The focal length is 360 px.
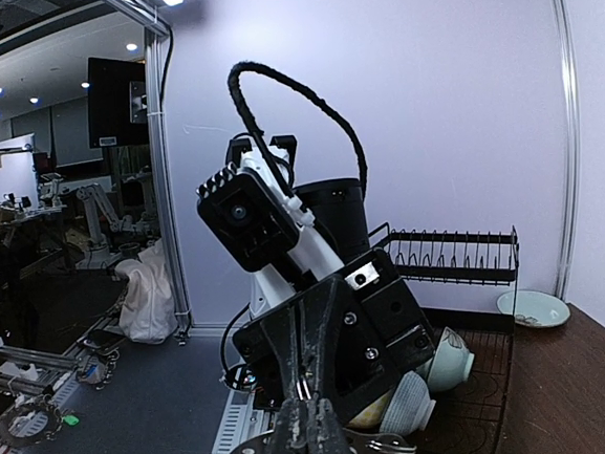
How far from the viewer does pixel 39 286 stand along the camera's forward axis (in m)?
2.968

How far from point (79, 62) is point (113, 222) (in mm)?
3564

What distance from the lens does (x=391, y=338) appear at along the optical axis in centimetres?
18.0

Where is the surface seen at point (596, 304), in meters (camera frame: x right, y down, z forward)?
(0.731, 0.196, 0.664)

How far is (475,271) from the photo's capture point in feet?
1.549

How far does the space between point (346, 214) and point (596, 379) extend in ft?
2.091

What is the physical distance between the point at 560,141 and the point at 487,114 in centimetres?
24.3

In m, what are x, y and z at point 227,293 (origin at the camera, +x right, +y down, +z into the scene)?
(-0.181, 0.158, 0.833)

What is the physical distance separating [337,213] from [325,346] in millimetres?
137

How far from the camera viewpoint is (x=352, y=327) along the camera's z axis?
6.49 inches

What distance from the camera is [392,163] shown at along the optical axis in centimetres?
76.3

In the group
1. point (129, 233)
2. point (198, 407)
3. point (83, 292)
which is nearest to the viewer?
point (198, 407)

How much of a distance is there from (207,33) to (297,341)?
0.755 meters

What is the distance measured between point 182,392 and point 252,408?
0.144 m

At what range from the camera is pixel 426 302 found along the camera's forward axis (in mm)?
837

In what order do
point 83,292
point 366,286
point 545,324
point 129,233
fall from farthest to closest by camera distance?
1. point 83,292
2. point 129,233
3. point 545,324
4. point 366,286

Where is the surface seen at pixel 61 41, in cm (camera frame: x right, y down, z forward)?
(-267.0, -204.3, 293.9)

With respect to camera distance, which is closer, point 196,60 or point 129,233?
point 196,60

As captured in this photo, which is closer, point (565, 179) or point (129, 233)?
point (565, 179)

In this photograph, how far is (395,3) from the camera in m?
0.673

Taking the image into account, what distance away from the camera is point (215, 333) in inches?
32.10

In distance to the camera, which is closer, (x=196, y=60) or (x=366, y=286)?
(x=366, y=286)

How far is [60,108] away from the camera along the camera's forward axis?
13.758ft
